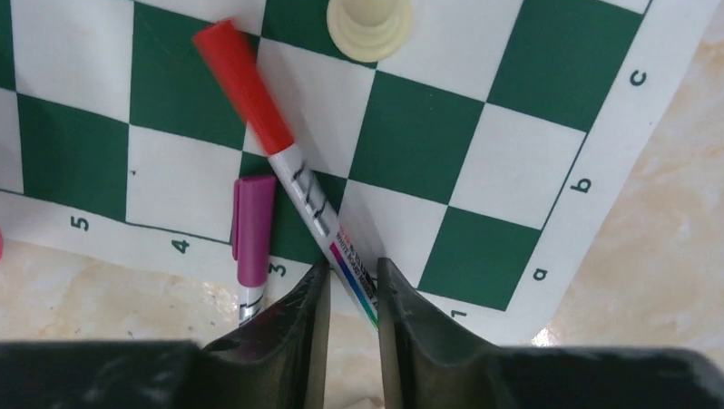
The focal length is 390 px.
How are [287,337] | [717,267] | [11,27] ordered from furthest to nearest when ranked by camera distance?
1. [717,267]
2. [11,27]
3. [287,337]

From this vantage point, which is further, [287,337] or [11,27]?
[11,27]

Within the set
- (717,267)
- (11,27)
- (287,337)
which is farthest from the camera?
(717,267)

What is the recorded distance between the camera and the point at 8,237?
0.147m

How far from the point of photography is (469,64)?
0.124m

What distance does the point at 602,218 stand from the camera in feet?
0.469

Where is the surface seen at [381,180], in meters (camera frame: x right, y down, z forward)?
(0.007, -0.009, 0.138)

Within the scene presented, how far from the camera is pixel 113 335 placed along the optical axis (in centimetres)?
16.4

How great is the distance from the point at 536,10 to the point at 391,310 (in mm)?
99

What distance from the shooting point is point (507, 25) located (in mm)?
120

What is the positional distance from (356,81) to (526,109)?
2.23 inches

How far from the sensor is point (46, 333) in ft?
0.535

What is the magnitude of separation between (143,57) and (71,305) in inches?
4.18

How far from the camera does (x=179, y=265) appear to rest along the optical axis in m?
0.151

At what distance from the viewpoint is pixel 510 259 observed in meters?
0.149

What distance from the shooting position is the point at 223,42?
11.1 cm

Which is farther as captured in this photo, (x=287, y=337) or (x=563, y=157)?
(x=563, y=157)

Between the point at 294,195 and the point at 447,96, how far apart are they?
5.9 cm

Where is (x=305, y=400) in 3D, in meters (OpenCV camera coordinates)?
(-0.009, 0.031, 0.062)

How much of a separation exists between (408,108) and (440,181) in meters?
0.028

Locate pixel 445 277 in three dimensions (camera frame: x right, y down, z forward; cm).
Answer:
(3.2, 2.9, 15.2)

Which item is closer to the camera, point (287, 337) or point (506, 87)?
point (287, 337)

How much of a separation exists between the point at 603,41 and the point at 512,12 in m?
0.031
